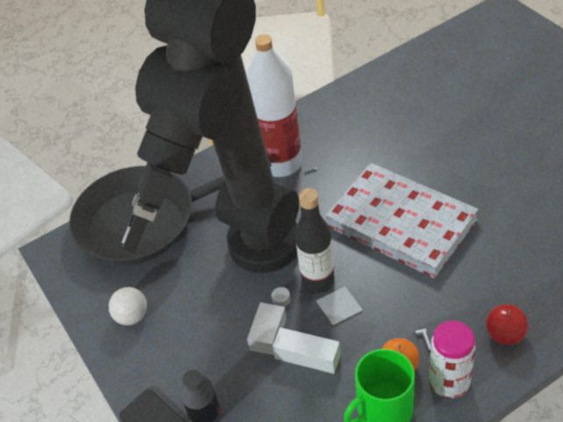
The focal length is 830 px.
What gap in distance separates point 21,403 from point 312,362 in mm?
1415

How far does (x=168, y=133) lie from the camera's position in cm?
112.9

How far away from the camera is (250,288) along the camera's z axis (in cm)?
150.4

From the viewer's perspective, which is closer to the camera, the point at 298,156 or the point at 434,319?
the point at 434,319

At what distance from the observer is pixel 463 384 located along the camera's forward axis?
4.246ft

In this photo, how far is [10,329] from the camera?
8.701 feet

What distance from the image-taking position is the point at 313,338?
137.6 cm

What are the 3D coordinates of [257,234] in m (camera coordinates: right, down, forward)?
(-0.042, 0.040, 1.443)

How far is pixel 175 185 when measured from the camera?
1650 millimetres

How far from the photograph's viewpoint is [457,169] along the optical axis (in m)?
1.642

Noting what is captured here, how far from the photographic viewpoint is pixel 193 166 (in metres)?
1.721

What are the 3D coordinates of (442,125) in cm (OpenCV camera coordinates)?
(33.4, -17.7, 172.5)

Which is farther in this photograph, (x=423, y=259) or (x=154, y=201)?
(x=423, y=259)

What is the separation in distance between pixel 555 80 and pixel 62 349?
165.8 cm

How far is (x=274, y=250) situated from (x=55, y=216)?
1048 millimetres

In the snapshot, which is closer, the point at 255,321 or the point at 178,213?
the point at 255,321

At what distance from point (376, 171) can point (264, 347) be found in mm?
432

